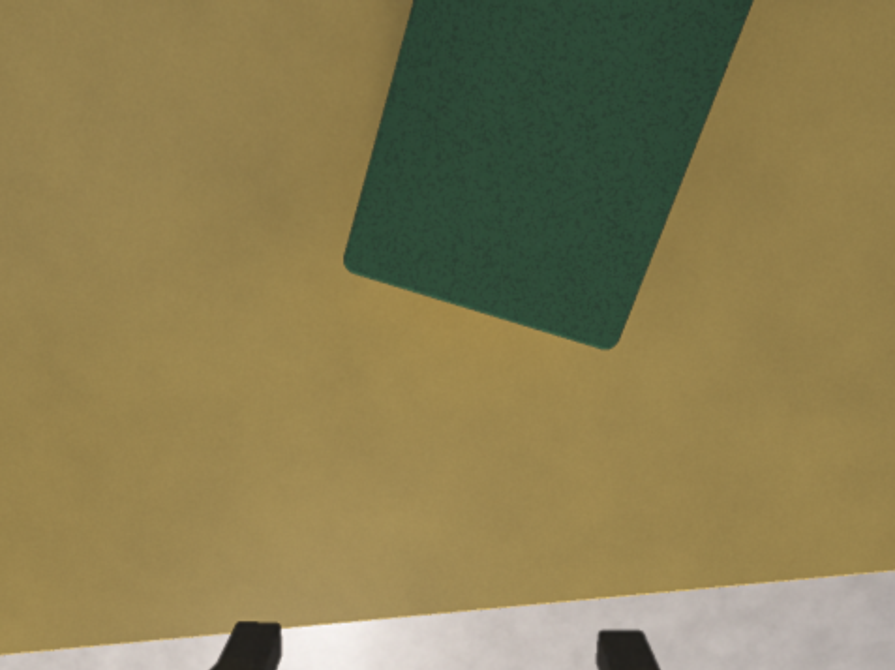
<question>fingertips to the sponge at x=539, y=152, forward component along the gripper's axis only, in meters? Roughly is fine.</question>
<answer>0.05 m.</answer>
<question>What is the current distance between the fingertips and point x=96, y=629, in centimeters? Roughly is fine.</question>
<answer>I estimate 17 cm.</answer>
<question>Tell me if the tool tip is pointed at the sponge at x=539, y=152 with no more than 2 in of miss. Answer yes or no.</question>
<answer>No</answer>
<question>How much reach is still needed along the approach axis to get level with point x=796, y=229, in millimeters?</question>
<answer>Approximately 92 mm.</answer>
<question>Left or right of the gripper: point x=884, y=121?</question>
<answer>Going by the photo, right.</answer>
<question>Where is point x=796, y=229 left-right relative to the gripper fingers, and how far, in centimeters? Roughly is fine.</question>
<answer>Best guess: 11 cm right.</answer>
